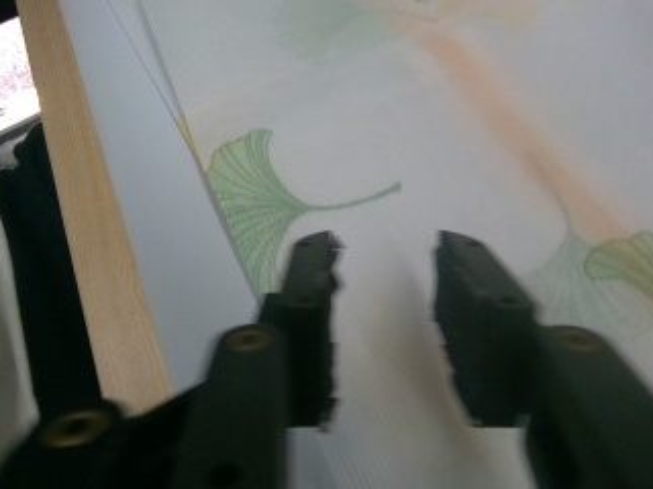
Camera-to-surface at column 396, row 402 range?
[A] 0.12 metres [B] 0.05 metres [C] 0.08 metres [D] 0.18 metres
[A] 0.12 metres

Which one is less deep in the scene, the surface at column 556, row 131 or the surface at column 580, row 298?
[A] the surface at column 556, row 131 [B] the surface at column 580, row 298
[B] the surface at column 580, row 298

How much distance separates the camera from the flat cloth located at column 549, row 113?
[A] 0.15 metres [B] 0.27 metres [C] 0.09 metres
[A] 0.15 metres

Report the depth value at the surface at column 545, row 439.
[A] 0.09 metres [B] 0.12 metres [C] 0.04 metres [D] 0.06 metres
[D] 0.06 metres

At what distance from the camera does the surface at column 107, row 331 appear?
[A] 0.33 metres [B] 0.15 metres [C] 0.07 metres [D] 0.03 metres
[B] 0.15 metres

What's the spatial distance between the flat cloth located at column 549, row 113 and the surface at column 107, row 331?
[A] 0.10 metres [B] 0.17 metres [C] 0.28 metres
[B] 0.17 metres

